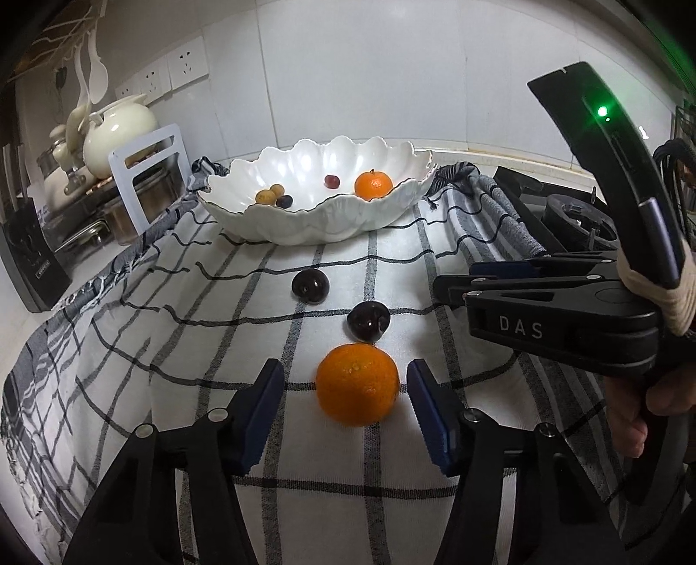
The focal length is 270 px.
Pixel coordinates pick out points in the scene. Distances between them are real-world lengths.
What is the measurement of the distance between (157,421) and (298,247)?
20.5cm

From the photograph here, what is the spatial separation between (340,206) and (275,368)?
133 mm

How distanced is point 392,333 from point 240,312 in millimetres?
121

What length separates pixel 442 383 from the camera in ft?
0.484

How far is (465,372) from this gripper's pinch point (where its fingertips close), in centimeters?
7.8

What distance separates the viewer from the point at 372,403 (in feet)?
0.387

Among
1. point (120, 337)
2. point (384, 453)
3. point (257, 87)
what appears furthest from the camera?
point (257, 87)

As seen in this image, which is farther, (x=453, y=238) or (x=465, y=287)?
(x=453, y=238)

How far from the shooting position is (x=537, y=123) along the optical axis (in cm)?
31.8

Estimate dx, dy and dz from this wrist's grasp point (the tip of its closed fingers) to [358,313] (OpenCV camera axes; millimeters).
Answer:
(9, -23, 39)

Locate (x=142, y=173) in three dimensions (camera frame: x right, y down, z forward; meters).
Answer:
(-0.326, -0.196, 0.305)

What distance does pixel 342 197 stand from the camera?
0.184m

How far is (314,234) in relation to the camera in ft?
0.738

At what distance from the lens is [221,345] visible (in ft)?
0.601

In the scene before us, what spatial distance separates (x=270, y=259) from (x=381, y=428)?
18.7 cm

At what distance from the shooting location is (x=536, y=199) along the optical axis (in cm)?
25.1

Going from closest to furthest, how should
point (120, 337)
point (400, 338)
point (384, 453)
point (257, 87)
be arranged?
1. point (384, 453)
2. point (400, 338)
3. point (120, 337)
4. point (257, 87)

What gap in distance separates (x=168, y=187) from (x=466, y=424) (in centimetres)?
53.2

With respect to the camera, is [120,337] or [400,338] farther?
[120,337]

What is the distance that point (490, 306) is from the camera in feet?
0.282

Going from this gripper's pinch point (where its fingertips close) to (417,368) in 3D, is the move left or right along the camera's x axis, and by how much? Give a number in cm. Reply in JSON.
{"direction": "right", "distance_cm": 3.0}

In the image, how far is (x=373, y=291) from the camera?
208 millimetres

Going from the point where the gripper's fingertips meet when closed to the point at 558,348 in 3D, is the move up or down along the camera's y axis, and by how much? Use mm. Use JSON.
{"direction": "up", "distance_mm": 19}

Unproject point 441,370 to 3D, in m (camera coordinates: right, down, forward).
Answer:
(0.060, 0.047, 0.154)

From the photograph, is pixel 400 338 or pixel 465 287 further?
pixel 400 338

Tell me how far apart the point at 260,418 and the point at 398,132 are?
45.5 centimetres

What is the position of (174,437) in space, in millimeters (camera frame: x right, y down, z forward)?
(-53, 44, 62)
